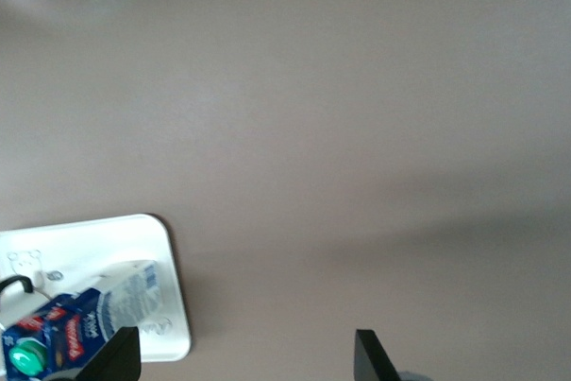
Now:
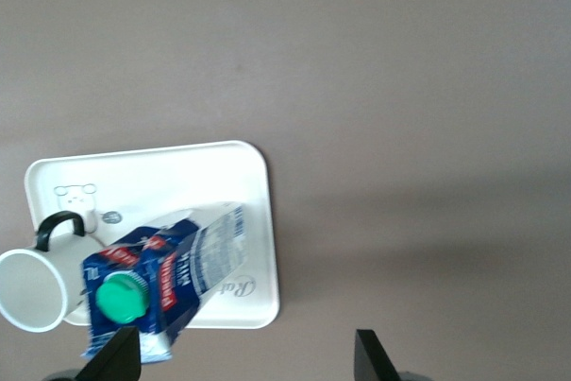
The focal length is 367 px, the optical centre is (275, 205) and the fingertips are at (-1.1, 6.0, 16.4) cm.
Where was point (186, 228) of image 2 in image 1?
[90, 295]
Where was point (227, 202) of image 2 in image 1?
[140, 262]
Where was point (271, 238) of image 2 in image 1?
[177, 288]
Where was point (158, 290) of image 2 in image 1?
[53, 351]
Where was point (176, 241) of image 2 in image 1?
[78, 309]
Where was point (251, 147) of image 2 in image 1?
[154, 219]
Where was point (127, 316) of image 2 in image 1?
[33, 371]
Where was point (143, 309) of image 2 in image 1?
[42, 366]
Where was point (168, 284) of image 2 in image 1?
[75, 340]
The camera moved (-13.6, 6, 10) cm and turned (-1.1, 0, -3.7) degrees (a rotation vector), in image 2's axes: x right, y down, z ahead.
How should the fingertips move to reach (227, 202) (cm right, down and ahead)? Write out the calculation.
Match in image 1: (140, 262)
Lens distortion: small
Without the rotation = (140, 262) rotated by (1.1, 0, 3.7) degrees = (137, 246)
Parallax in x = 137 - 227 = -90 px
Pixels from centre = 137 - 275 = -138 px
Depth = (focal length * move right - pixels from centre * move ahead) / parallax = (367 * (-13.6) - (-138) * 10) / (-90) = (-4991.2 - (-1380)) / (-90) = -3611.2 / (-90) = 40.1 cm
Right of the camera = (x - centre x) * depth / focal length = (227 - 275) * 40.1 / 367 = -5.2 cm
Down from the camera = (y - centre y) * depth / focal length = (202 - 205) * 40.1 / 367 = -0.3 cm
Offset = (right, down, depth) - fingertips = (-5.2, -0.3, 40.1) - (-1.1, 6.0, 16.4) = (-4.1, -6.3, 23.7) cm
Would the fingertips close on that exact spot? no
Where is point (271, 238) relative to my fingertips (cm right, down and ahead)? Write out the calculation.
Match in image 1: (177, 288)
Lens distortion: small
Without the rotation = (177, 288) rotated by (1.1, 0, 3.7) degrees = (172, 274)
Parallax in x = 172 - 271 = -99 px
Pixels from centre = 172 - 275 = -103 px
Depth = (focal length * move right - pixels from centre * move ahead) / parallax = (367 * (-13.6) - (-103) * 10) / (-99) = (-4991.2 - (-1030)) / (-99) = -3961.2 / (-99) = 40.0 cm
Right of the camera = (x - centre x) * depth / focal length = (271 - 275) * 40.0 / 367 = -0.4 cm
Down from the camera = (y - centre y) * depth / focal length = (238 - 205) * 40.0 / 367 = 3.6 cm
Offset = (right, down, depth) - fingertips = (-0.4, 3.6, 40.0) - (-1.1, 6.0, 16.4) = (0.7, -2.4, 23.6) cm
Would the fingertips close on that exact spot? no
